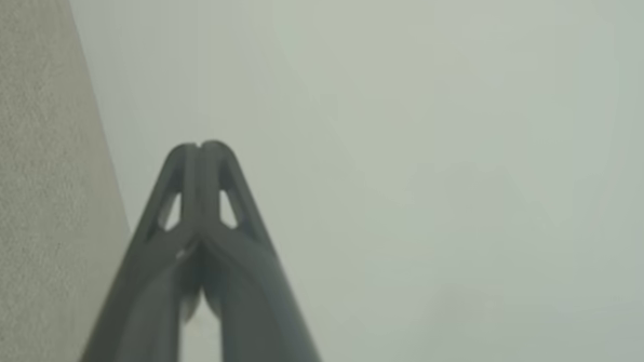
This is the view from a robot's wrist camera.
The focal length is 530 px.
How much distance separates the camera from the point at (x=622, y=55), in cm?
64.8 cm
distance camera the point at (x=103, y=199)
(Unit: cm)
38.9 cm
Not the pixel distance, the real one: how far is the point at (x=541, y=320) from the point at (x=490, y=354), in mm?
104 mm
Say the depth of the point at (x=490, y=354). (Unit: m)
0.954 m
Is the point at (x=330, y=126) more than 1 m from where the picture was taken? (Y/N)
N
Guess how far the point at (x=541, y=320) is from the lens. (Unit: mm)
912 mm
